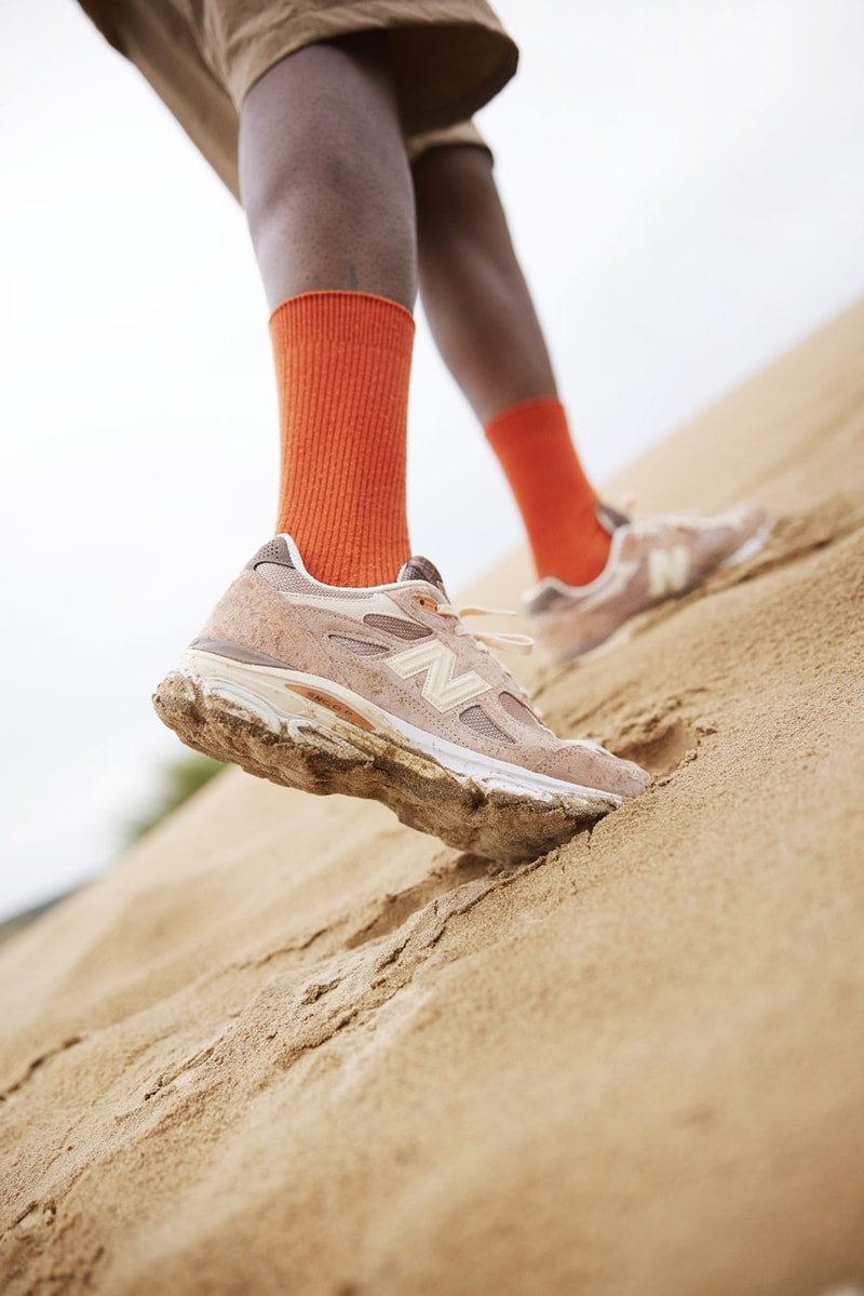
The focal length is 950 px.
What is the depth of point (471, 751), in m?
0.560
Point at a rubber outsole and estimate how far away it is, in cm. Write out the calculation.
Position in the image: (370, 772)
Edge pixels: (153, 697), (572, 833)
Apparent size = sqrt((572 - 153)**2 + (833 - 697)**2) = 441 px
True size ~ 25.1 cm
Distance = focal length * true size / apparent size = 950 * 25.1 / 441 = 54.1 cm
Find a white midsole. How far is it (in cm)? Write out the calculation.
Position in the image: (378, 718)
Edge pixels: (180, 659), (616, 803)
Apparent size = sqrt((616 - 180)**2 + (803 - 659)**2) = 459 px
True size ~ 26.2 cm
Distance = focal length * true size / apparent size = 950 * 26.2 / 459 = 54.2 cm
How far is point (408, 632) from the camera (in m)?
0.584
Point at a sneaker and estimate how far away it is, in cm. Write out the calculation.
Position in the image: (387, 710)
Edge pixels: (203, 632), (616, 803)
Apparent size = sqrt((616 - 203)**2 + (803 - 632)**2) = 447 px
True size ~ 26.2 cm
Distance = focal length * true size / apparent size = 950 * 26.2 / 447 = 55.7 cm
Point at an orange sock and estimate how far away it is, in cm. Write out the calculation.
Position in the image: (345, 433)
Edge pixels: (337, 293), (350, 584)
Apparent size = sqrt((350 - 337)**2 + (584 - 293)**2) = 291 px
True size ~ 18.5 cm
Distance = focal length * true size / apparent size = 950 * 18.5 / 291 = 60.4 cm
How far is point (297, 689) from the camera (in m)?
0.540
